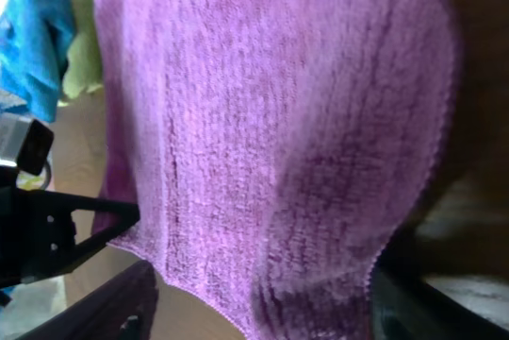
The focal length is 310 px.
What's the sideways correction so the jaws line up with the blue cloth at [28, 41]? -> left: 23.3 cm
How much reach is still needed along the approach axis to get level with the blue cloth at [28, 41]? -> about 25.8 cm
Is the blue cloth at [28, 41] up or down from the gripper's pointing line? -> up
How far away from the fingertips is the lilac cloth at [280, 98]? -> about 7.1 cm
